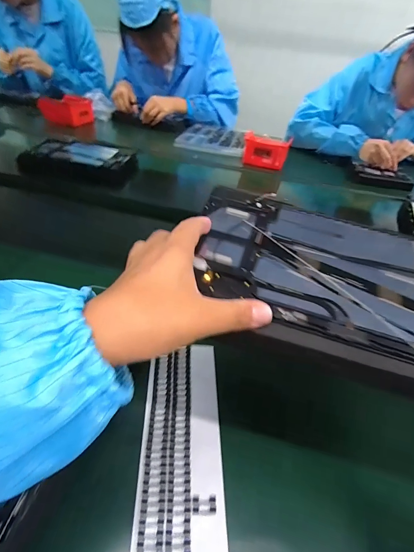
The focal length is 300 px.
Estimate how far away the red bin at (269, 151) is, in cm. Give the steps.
Edges: (243, 146), (286, 158)
Real size ≈ 12.6 cm
Apparent size = √((286 − 243)² + (158 − 146)²) = 45 px
Depth = focal length × real size ÷ apparent size = 300 × 12.6 ÷ 45 = 84.0 cm
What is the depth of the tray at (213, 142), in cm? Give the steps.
Edges: (175, 137), (243, 149)
Real size ≈ 22.6 cm
Apparent size = √((243 − 175)² + (149 − 137)²) = 69 px
Depth = focal length × real size ÷ apparent size = 300 × 22.6 ÷ 69 = 98.3 cm
